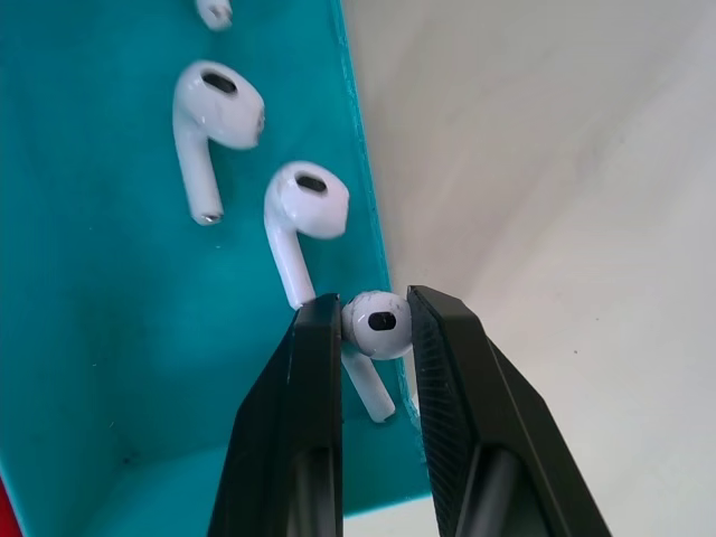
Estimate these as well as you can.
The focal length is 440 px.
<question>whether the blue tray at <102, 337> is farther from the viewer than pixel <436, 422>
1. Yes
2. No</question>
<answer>1. Yes</answer>
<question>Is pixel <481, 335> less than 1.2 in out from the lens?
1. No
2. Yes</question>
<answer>1. No</answer>
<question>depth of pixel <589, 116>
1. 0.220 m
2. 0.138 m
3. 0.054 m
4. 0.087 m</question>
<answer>2. 0.138 m</answer>
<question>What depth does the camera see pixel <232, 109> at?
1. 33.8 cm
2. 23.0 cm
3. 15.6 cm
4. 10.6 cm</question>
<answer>4. 10.6 cm</answer>
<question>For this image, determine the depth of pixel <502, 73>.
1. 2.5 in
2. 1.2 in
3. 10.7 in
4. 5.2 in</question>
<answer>4. 5.2 in</answer>
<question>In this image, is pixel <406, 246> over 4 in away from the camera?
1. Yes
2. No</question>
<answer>1. Yes</answer>
